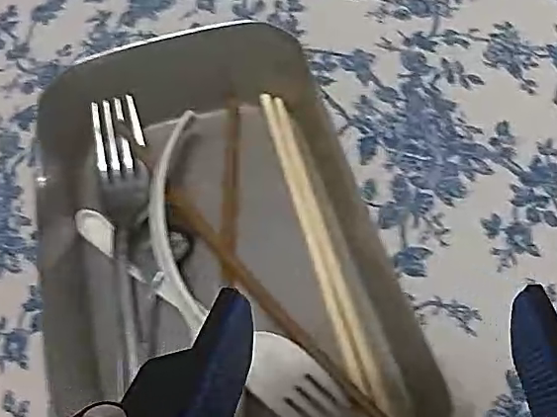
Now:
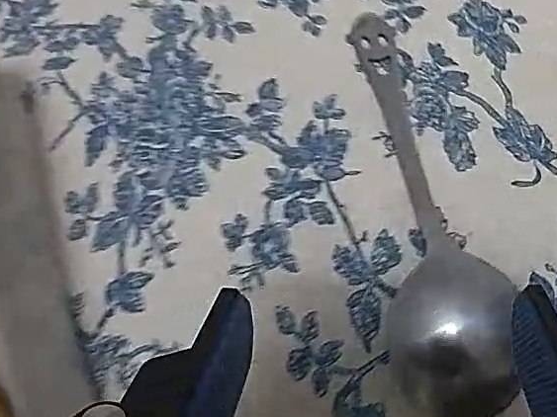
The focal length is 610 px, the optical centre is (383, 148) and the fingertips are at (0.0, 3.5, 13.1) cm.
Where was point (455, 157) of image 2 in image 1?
out of view
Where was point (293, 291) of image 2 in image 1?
[537, 269]
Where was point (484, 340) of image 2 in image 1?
out of view
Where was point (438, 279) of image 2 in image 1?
out of view
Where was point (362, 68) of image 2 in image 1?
out of view
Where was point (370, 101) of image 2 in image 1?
out of view
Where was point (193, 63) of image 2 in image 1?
[440, 100]
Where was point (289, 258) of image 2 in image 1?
[533, 247]
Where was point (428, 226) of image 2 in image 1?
out of view
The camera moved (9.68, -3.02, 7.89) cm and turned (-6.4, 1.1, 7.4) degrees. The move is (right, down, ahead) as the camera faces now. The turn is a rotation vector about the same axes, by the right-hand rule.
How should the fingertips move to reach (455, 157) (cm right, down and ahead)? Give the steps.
Same point in image 1: out of view, so can't triangulate
Depth by eye ≈ 21.5 cm
Right of the camera = (x − centre x) × depth / focal length = (455 − 383) × 21.5 / 610 = 2.5 cm
Down from the camera = (y − centre y) × depth / focal length = (157 − 148) × 21.5 / 610 = 0.3 cm
Offset = (right, down, depth) − fingertips = (2.5, 0.3, 21.5) − (0.0, 3.5, 13.1) = (2.5, -3.2, 8.4) cm
Would the fingertips close on that exact spot? no
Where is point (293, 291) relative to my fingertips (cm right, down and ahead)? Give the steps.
Same point in image 1: (537, 269)
Lens distortion: small
Corrected for the turn = (537, 269) rotated by (6.4, -1.1, -7.4) degrees = (532, 180)
Disparity in x = 532 − 293 = 239 px
Pixels from centre = 532 − 383 = 149 px
Depth = (focal length × move right − pixels from centre × move ahead) / disparity = (610 × 9.68 − 149 × 7.89) / 239 = (5904.8 − 1175.61) / 239 = 4729.19 / 239 = 19.8 cm
Right of the camera = (x − centre x) × depth / focal length = (293 − 383) × 19.8 / 610 = -2.9 cm
Down from the camera = (y − centre y) × depth / focal length = (291 − 148) × 19.8 / 610 = 4.6 cm
Offset = (right, down, depth) − fingertips = (-2.9, 4.6, 19.8) − (0.0, 3.5, 13.1) = (-2.9, 1.1, 6.7) cm
Would the fingertips close on that exact spot? no
